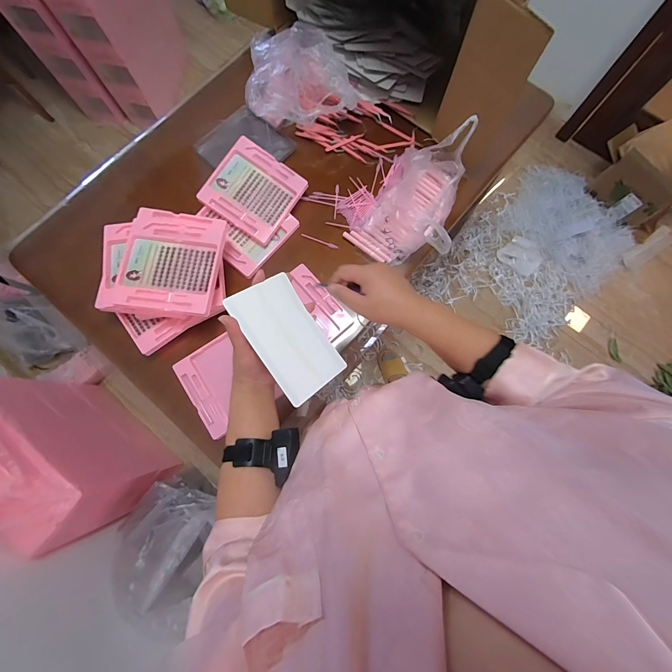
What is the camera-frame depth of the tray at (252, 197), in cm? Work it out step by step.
Opposite edges: (218, 164), (289, 215)
Physical span across the line of sight ~ 20.6 cm
Apparent span = sqrt((289 - 218)**2 + (215 - 164)**2) = 87 px
Focal length ~ 310 px
Depth = focal length * physical span / apparent span = 310 * 20.6 / 87 = 73.4 cm
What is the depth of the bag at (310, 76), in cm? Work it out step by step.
Opposite edges: (246, 104), (344, 64)
Physical span across the line of sight ~ 25.9 cm
Apparent span = sqrt((344 - 246)**2 + (104 - 64)**2) = 106 px
Depth = focal length * physical span / apparent span = 310 * 25.9 / 106 = 75.7 cm
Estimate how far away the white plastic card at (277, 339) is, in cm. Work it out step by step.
Opposite edges: (251, 286), (320, 389)
Physical span across the line of sight ~ 17.9 cm
Apparent span = sqrt((320 - 251)**2 + (389 - 286)**2) = 124 px
Depth = focal length * physical span / apparent span = 310 * 17.9 / 124 = 44.8 cm
